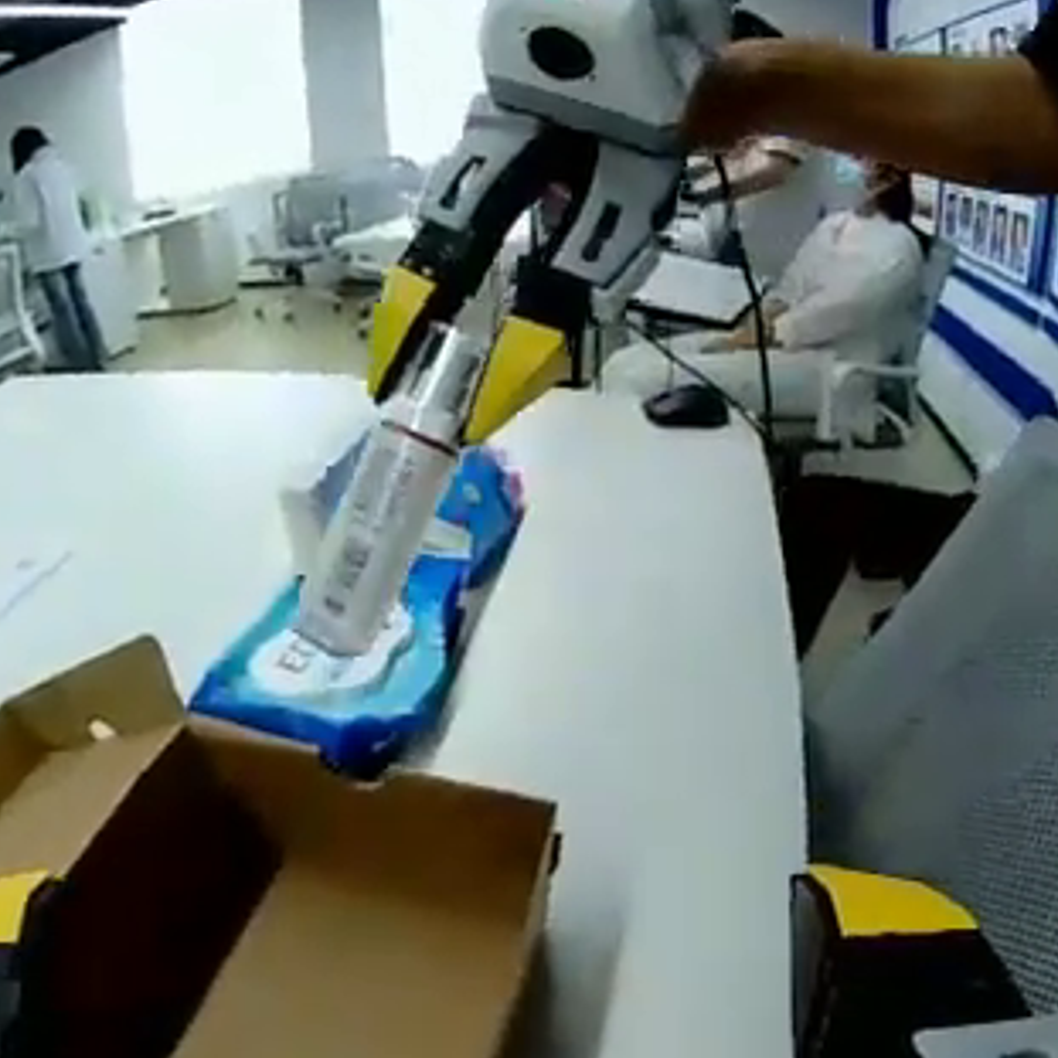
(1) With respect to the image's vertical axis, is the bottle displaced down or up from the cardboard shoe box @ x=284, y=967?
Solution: Up.
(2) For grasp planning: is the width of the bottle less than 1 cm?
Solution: No.
